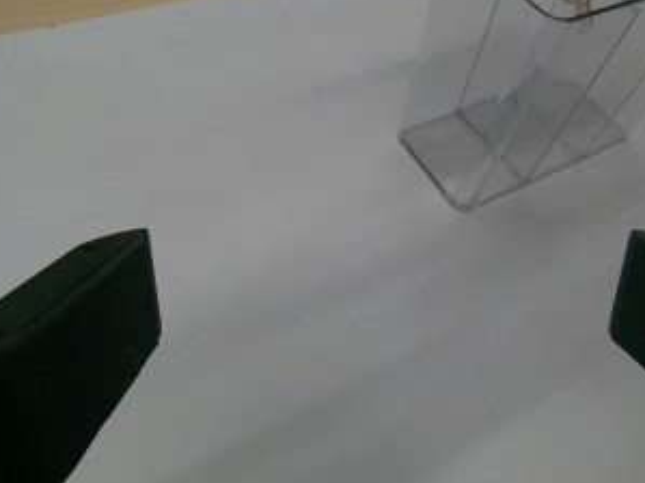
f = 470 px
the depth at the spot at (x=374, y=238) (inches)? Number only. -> 8.4
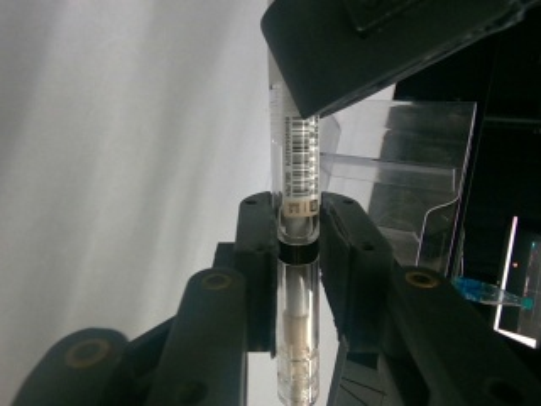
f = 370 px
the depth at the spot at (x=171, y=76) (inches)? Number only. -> 5.5
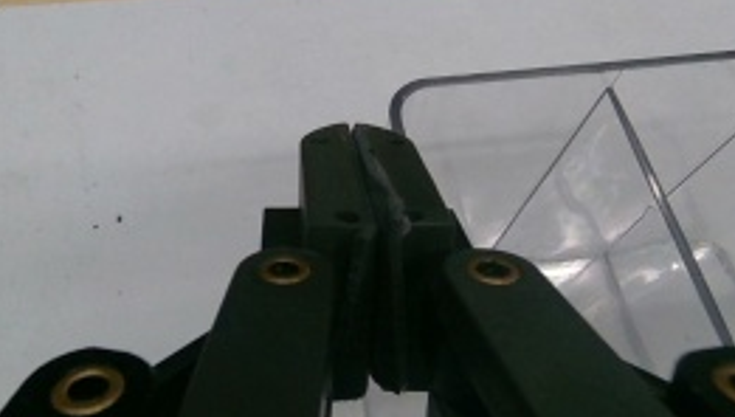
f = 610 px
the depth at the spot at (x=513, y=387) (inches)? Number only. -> 2.4
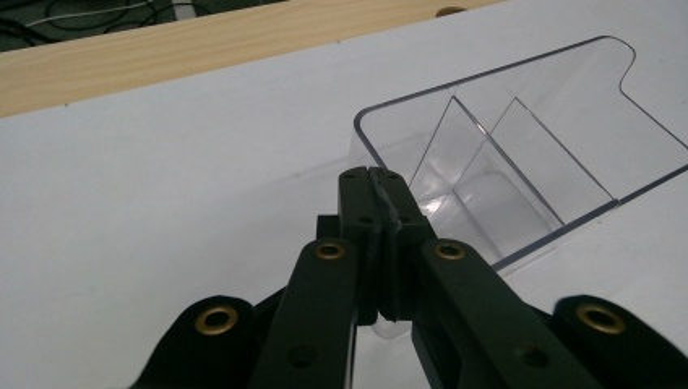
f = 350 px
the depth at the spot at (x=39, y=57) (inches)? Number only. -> 10.8
